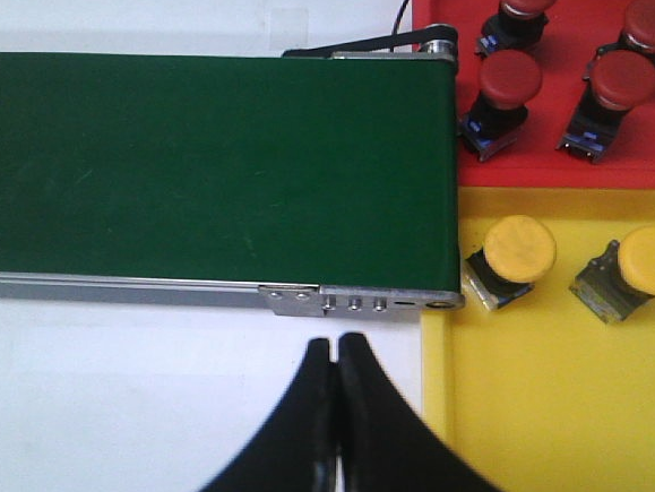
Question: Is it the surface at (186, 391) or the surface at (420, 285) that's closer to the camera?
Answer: surface at (420, 285)

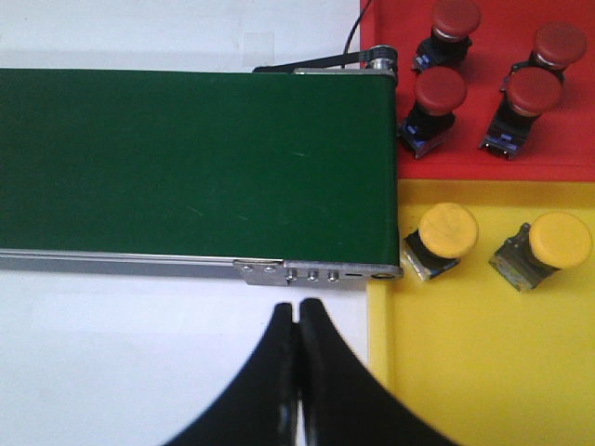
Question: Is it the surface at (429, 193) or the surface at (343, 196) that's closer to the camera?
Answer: surface at (343, 196)

